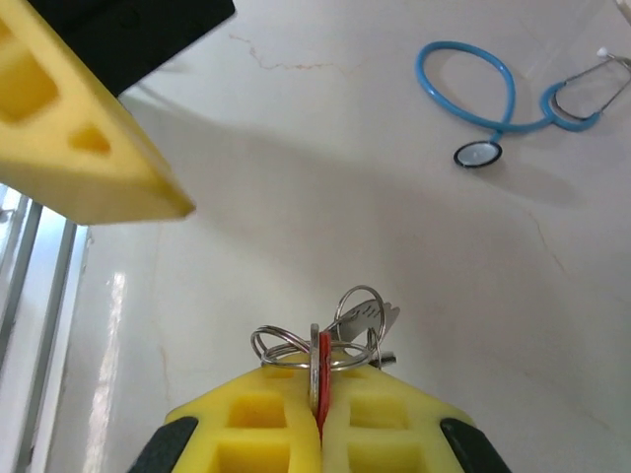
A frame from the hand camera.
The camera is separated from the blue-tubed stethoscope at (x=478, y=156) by 15.3 inches.
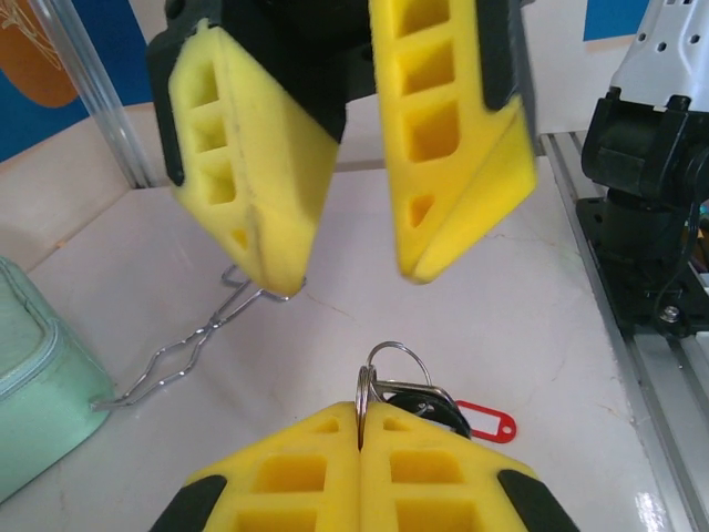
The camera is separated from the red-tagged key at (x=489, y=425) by 11.7 inches.
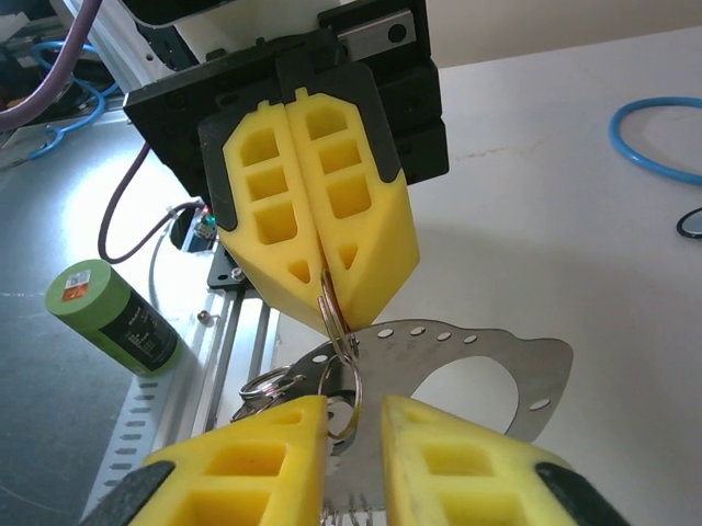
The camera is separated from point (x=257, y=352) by 14.4 inches.
